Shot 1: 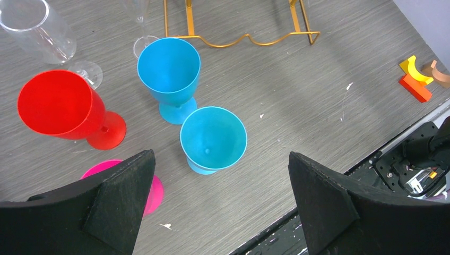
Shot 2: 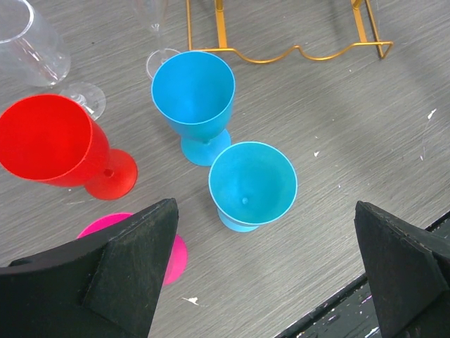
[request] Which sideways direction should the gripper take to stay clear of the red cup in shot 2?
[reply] right
